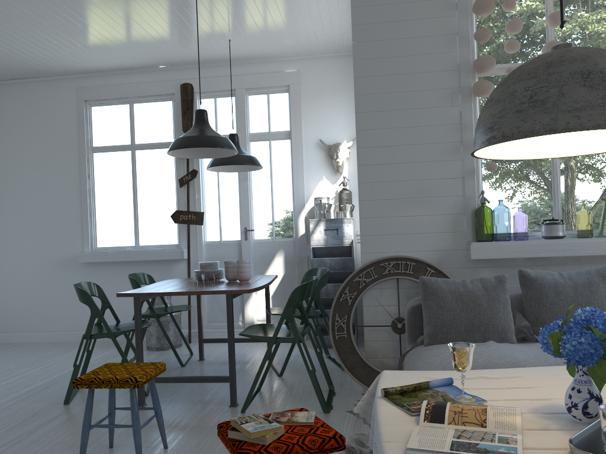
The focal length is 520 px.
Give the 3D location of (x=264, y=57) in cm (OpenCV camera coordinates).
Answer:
(-50, -233, 681)

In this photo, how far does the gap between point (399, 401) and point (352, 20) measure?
3.49 m

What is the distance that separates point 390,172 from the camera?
4381 mm

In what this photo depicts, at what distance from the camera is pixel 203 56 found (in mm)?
6699

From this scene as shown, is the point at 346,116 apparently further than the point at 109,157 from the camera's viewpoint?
No

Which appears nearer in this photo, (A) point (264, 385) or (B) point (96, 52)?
(A) point (264, 385)

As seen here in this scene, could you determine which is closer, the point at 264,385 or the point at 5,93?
the point at 264,385

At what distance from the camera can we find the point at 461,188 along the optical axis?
431 centimetres

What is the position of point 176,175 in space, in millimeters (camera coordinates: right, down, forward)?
(-1717, -821, 7097)

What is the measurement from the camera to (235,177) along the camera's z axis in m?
7.01

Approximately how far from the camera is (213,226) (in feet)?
23.1

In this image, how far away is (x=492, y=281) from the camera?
3770 mm

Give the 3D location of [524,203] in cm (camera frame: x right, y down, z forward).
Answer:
(182, -28, 431)

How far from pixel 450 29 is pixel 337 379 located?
3.19 meters

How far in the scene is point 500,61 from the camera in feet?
14.2

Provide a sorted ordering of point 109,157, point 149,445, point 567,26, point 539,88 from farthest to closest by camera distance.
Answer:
point 109,157, point 567,26, point 149,445, point 539,88

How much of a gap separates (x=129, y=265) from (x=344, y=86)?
374 centimetres

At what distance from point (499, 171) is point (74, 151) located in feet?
18.4

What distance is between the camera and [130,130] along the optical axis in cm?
719

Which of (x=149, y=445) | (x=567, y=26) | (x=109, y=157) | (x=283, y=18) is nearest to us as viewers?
(x=149, y=445)

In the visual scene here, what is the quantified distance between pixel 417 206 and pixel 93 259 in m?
4.64

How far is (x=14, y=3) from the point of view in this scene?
5.03 m

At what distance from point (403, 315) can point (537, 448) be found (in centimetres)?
291
